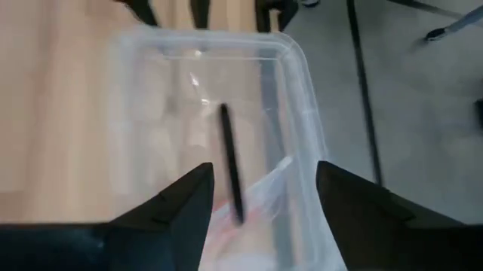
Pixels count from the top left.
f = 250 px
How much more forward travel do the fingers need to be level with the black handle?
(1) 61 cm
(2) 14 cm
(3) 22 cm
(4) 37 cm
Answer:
3
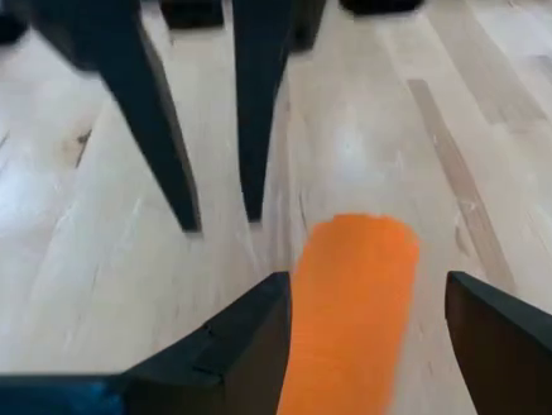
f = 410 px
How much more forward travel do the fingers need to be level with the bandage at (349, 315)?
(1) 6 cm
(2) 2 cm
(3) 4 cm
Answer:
3
